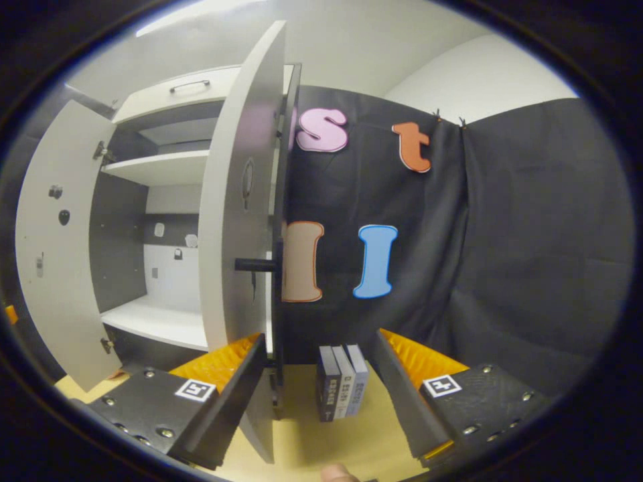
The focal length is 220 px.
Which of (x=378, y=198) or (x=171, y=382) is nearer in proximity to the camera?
(x=171, y=382)

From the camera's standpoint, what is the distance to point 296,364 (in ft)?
2.50

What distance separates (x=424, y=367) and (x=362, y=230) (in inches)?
26.74

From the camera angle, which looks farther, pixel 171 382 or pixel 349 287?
pixel 349 287

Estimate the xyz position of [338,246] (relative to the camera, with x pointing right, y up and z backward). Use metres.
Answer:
(0.060, -0.022, -0.746)

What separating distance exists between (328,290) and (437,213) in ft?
1.80

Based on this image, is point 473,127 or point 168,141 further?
point 473,127

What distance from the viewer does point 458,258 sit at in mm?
768

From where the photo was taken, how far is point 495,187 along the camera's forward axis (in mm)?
626

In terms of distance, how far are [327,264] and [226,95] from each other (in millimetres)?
663

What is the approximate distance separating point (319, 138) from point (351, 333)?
859mm

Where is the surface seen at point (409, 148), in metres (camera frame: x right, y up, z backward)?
(0.365, 0.433, -0.765)

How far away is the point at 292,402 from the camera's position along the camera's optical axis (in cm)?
52.9

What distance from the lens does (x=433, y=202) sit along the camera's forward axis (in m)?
0.77

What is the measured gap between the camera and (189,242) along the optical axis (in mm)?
605

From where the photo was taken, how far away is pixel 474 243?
27.97 inches

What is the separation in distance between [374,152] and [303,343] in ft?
2.90

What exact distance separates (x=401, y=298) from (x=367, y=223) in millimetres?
355

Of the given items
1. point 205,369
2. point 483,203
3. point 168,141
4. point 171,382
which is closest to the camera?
point 171,382

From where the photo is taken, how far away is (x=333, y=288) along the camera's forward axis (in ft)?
2.47

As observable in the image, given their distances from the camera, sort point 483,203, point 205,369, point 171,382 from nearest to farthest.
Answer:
point 171,382 < point 205,369 < point 483,203

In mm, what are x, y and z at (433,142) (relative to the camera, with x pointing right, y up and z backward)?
(510, 510, -788)

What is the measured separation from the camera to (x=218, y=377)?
7.8 cm
